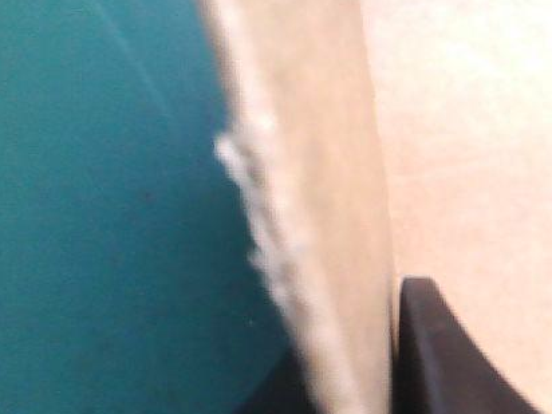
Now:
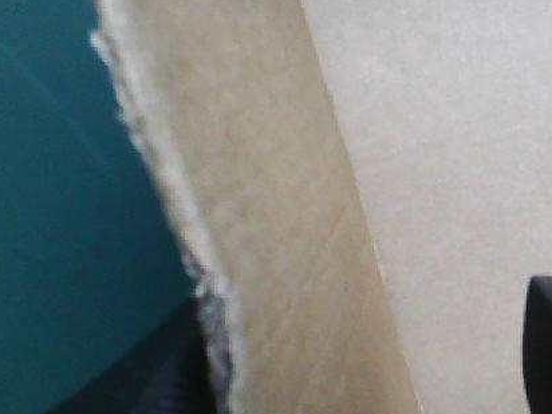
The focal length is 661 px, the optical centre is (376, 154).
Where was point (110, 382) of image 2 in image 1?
on the gripper
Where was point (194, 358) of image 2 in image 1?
on the gripper
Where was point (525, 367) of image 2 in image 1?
on the gripper
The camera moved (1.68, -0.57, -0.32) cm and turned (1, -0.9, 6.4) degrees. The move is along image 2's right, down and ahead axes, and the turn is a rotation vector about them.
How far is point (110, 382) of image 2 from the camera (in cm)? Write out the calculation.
Match in image 1: it moves with the camera, so can't triangulate
Depth ~ 8.4 cm
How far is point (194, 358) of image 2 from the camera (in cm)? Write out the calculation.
Match in image 1: it moves with the camera, so can't triangulate
Depth ~ 9.3 cm
